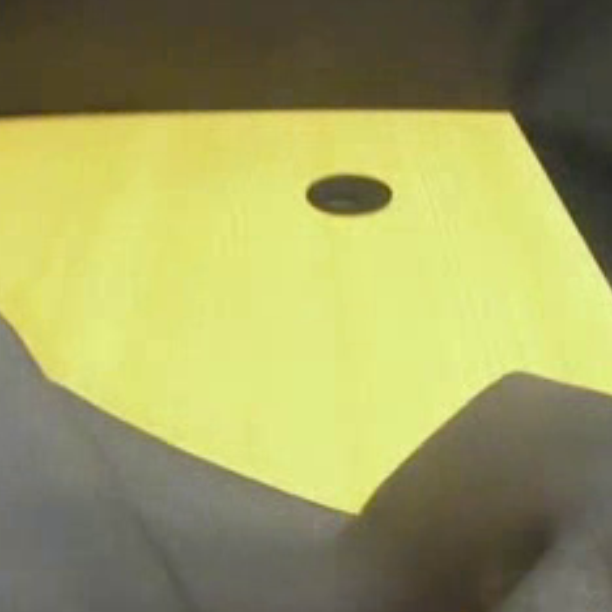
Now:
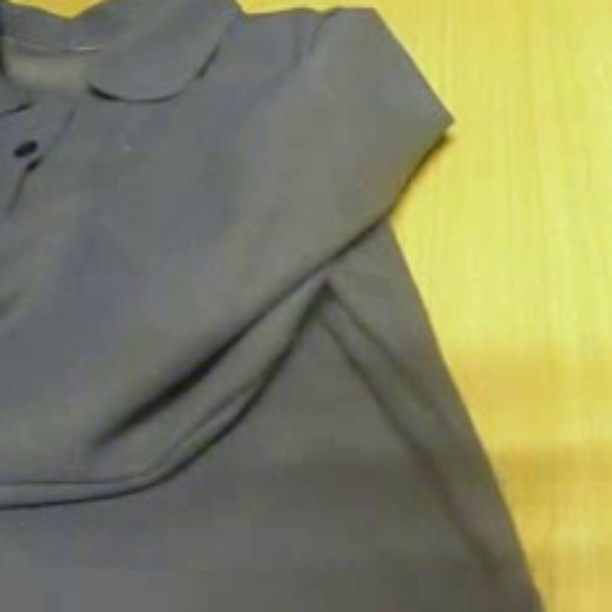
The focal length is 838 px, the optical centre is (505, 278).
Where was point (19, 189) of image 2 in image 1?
out of view
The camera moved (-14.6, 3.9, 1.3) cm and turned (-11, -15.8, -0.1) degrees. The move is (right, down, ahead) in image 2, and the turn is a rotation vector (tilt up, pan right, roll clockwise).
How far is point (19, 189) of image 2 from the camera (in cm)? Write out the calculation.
Same point in image 1: out of view, so can't triangulate
Depth by eye ≈ 36.9 cm
